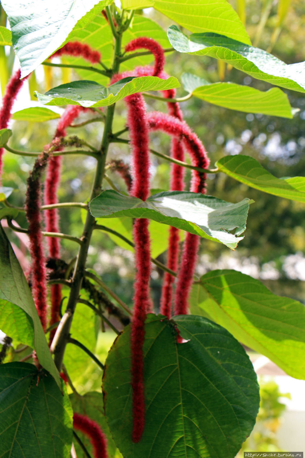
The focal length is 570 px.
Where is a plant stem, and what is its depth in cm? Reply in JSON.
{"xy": [89, 229], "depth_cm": 74.1}
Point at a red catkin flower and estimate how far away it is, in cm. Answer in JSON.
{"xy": [53, 200], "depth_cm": 80.1}
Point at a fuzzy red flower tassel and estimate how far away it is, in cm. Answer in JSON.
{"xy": [195, 187], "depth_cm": 73.3}
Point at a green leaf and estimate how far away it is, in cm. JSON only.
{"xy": [180, 213], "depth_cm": 60.5}
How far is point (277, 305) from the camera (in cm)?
74.7
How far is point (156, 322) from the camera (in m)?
0.698
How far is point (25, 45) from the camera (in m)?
0.514
